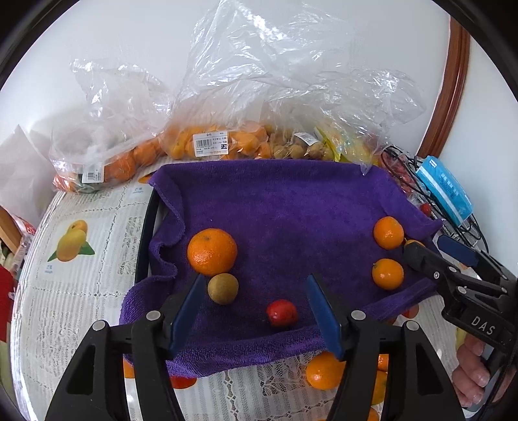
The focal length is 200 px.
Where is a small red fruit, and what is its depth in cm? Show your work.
Location: (281, 312)
Edges: (268, 318), (296, 308)
Apparent size = √((296 − 268)² + (318 − 308)²) = 30 px
Real size ≈ 2.1 cm
Depth = focal length × real size ÷ apparent size = 200 × 2.1 ÷ 30 = 14.0 cm
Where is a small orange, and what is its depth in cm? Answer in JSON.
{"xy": [387, 272], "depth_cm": 15.9}
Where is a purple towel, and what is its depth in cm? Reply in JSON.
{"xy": [295, 218], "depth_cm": 22.6}
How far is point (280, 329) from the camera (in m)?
0.145
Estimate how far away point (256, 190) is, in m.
0.252
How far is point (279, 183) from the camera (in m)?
0.263
